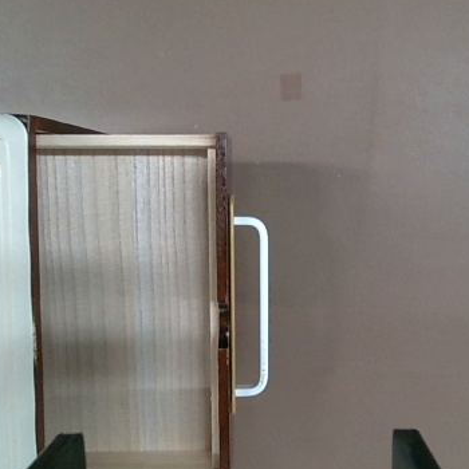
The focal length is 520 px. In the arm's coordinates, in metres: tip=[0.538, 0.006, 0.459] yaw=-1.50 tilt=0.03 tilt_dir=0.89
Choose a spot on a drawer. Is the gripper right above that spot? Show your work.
Drawer: at (130, 310)
Going straight down, the gripper lands at: (269, 237)
Error right in the picture: about -0.126 m
Error up in the picture: about -0.049 m
Picture right, in the arm's axes = (cos(yaw), sin(yaw)) = (cos(-1.50), sin(-1.50)) = (0.071, -0.997)
Picture up, in the arm's axes = (-sin(yaw), cos(yaw)) = (0.997, 0.071)
Move = error right * picture right + error up * picture up = -0.126 * (0.071, -0.997) + (-0.049) * (0.997, 0.071) = (-0.058, 0.122) m
Goal = tip + move = (0.538, 0.006) + (-0.058, 0.122) = (0.480, 0.128) m
Distance to move = sqrt((-0.058)^2 + 0.122^2) = 0.135 m
Lined up (within 0.02 m)? 0.135 >= 0.02, so no
